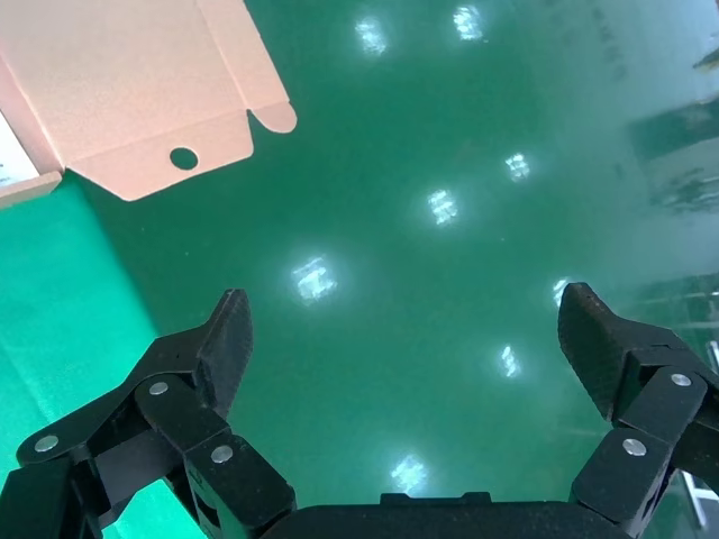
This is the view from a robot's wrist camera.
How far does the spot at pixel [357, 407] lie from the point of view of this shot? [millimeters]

about 623 mm

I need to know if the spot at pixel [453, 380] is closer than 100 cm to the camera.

yes

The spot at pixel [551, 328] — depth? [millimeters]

about 995 mm

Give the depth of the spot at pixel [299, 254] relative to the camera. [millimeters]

about 595 mm

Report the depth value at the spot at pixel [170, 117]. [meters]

about 0.494 m

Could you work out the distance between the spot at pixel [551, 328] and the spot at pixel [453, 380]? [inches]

about 13.7 in

